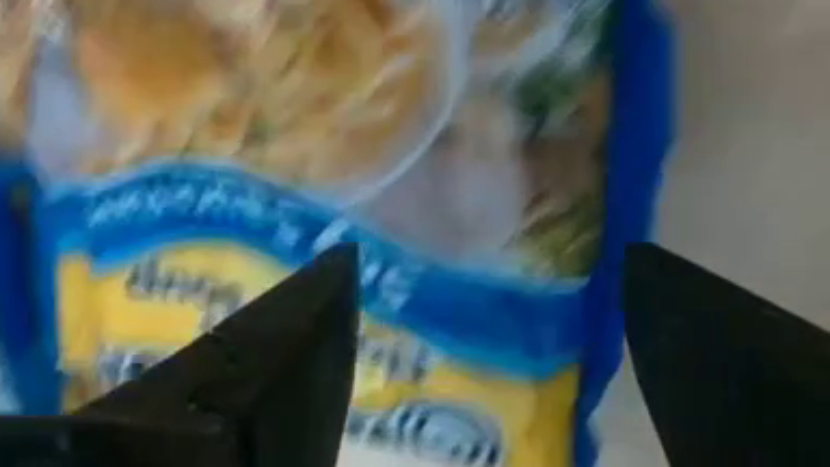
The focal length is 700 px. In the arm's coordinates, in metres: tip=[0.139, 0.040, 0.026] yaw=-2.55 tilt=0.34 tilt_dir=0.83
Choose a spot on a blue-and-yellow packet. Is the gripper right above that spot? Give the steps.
Blue-and-yellow packet: at (353, 148)
Where the gripper would land: (496, 248)
Error right in the picture ~ -0.024 m
Error up in the picture ~ 0.015 m
Picture right, in the arm's axes = (cos(yaw), sin(yaw)) = (cos(-2.55), sin(-2.55)) = (-0.830, -0.558)
Picture up, in the arm's axes = (-sin(yaw), cos(yaw)) = (0.558, -0.830)
Move = error right * picture right + error up * picture up = -0.024 * (-0.830, -0.558) + 0.015 * (0.558, -0.830) = (0.028, 0.001) m
Goal = tip + move = (0.139, 0.040) + (0.028, 0.001) = (0.167, 0.041) m
Distance to move = sqrt(0.028**2 + 0.001**2) = 0.028 m
Lined up (within 0.02 m)? 0.028 >= 0.02, so no
